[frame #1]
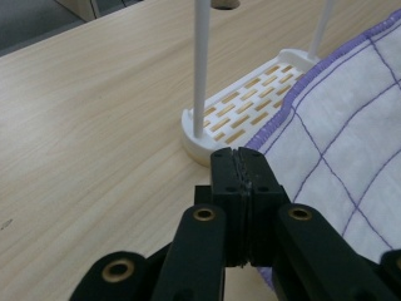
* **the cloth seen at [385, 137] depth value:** 19.8 cm
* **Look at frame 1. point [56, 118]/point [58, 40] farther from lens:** point [58, 40]
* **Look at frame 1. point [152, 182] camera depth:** 21.5 cm
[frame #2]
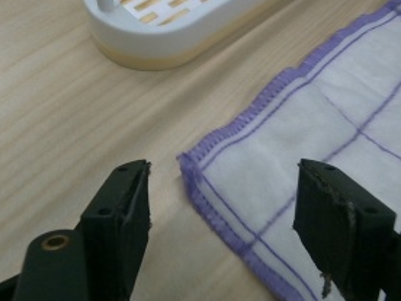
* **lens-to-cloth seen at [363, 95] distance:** 16.4 cm
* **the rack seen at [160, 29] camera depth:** 14.3 cm
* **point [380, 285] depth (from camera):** 7.1 cm
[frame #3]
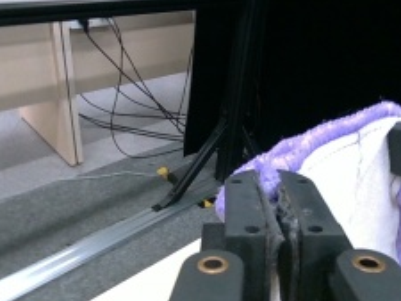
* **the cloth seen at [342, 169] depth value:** 12.9 cm
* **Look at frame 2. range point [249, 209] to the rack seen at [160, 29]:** 8.9 cm
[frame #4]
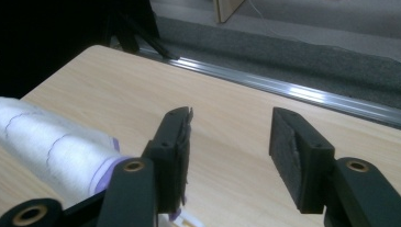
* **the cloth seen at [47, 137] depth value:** 14.1 cm
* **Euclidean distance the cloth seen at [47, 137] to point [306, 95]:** 118.1 cm
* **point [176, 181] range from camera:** 7.5 cm
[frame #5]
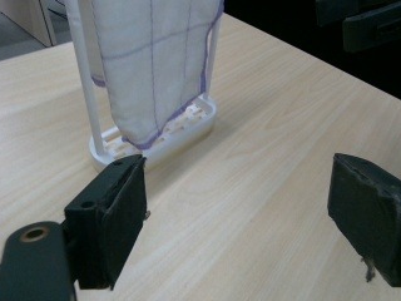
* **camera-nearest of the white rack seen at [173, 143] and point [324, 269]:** point [324, 269]
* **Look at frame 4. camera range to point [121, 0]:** 133.2 cm
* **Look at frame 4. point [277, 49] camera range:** 142.1 cm
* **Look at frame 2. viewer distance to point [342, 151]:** 14.8 cm
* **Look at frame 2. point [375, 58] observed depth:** 17.7 cm
